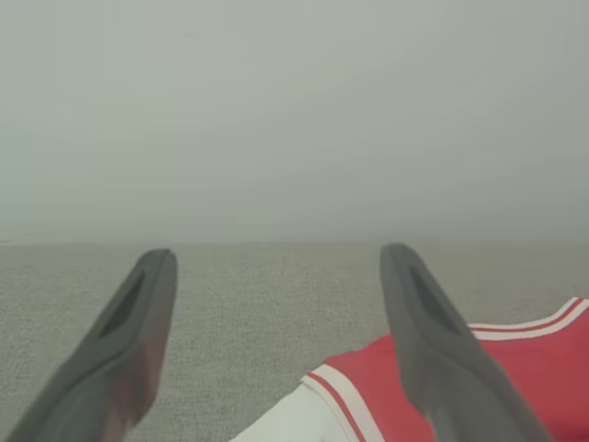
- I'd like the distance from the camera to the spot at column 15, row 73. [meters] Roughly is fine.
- I'd say 0.56 m.
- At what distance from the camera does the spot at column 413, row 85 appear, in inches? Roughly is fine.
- It's roughly 23 in from the lens.
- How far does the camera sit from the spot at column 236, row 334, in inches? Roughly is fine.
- Depth: 14 in.
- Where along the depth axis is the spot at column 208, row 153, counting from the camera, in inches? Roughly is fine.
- Estimated at 24 in.
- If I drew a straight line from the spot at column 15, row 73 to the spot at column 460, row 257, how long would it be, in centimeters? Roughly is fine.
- roughly 50 cm
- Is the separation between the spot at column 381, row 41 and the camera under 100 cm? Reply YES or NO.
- YES.
